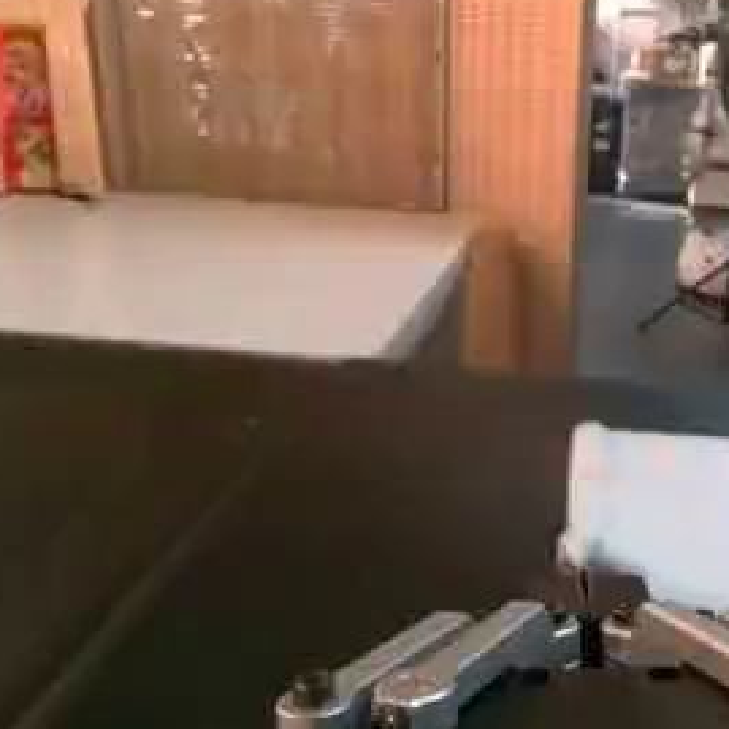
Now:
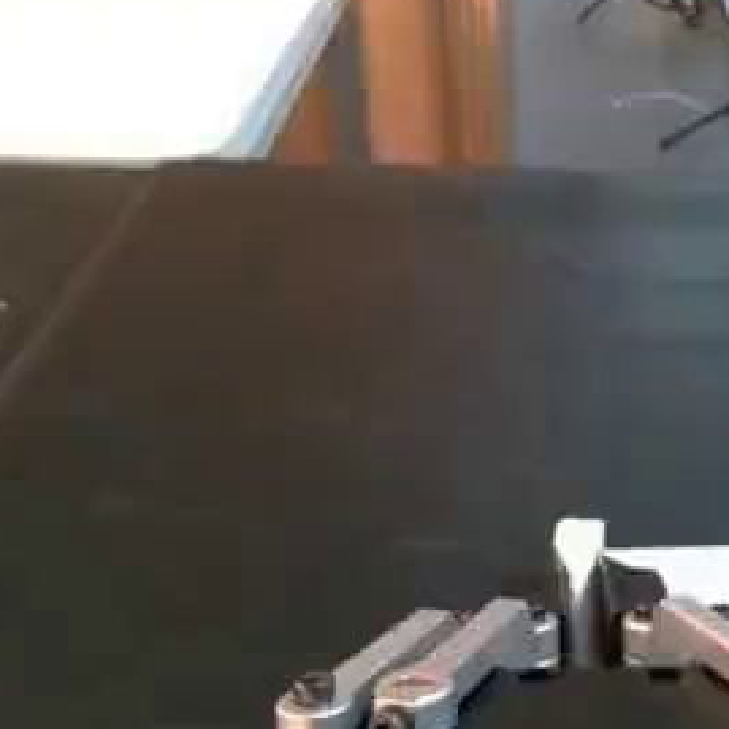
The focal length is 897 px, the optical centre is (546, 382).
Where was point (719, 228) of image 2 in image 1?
[706, 417]
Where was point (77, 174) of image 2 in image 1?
[286, 361]
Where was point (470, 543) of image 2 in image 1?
[528, 544]
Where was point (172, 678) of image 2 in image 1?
[359, 581]
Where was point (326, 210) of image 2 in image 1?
[446, 390]
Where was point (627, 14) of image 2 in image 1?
[685, 325]
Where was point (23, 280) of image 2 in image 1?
[258, 410]
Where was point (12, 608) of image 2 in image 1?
[269, 547]
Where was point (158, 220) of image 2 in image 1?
[339, 387]
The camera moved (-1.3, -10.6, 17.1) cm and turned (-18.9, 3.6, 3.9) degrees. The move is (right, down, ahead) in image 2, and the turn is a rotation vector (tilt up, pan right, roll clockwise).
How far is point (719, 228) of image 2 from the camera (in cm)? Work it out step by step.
Same point in image 1: (706, 417)
Lens distortion: small
With the camera's turn undone = (706, 417) rotated by (18.9, -3.6, -3.9) degrees = (645, 105)
Parallax in y = 105 - 228 = -123 px
Pixels from centre = 105 - 382 = -277 px
Depth = (focal length * move down - pixels from centre * move ahead) / parallax = (897 * (-10.6) - (-277) * 17.1) / (-123) = (-9508.2 - (-4736.7)) / (-123) = -4771.5 / (-123) = 38.8 cm
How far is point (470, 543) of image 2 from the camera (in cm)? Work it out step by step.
Same point in image 1: (528, 544)
Lens distortion: small
With the camera's turn undone = (528, 544) rotated by (18.9, -3.6, -3.9) degrees = (472, 248)
Parallax in y = 248 - 543 = -295 px
Pixels from centre = 248 - 382 = -134 px
Depth = (focal length * move down - pixels from centre * move ahead) / parallax = (897 * (-10.6) - (-134) * 17.1) / (-295) = (-9508.2 - (-2291.4)) / (-295) = -7216.8 / (-295) = 24.5 cm
